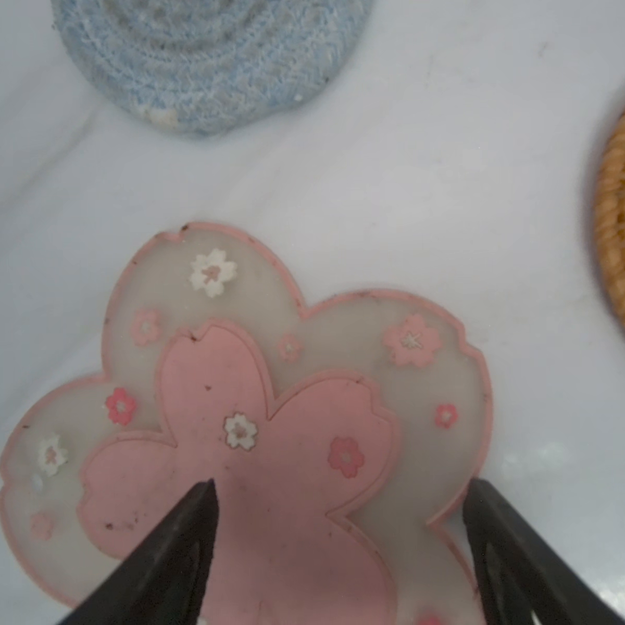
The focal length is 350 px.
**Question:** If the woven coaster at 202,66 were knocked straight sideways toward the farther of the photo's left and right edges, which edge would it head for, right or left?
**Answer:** Right

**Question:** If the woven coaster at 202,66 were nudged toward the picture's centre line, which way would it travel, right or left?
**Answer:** Right

